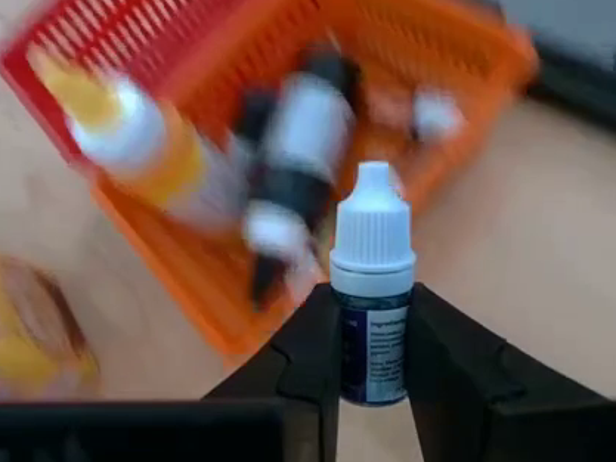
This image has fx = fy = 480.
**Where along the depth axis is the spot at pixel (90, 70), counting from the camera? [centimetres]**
Close to 28.8 cm.

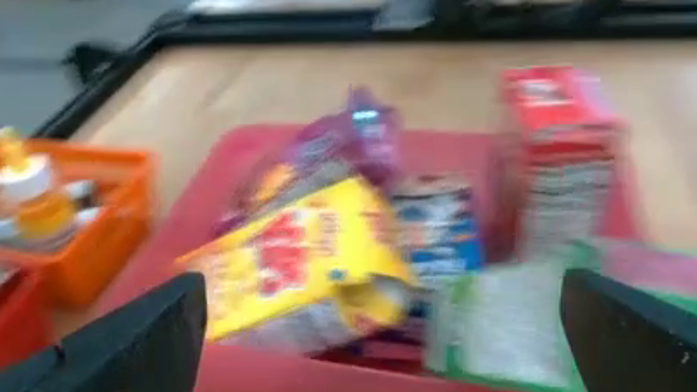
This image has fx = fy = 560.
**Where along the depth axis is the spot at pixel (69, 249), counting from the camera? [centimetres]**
Close to 32.0 cm.

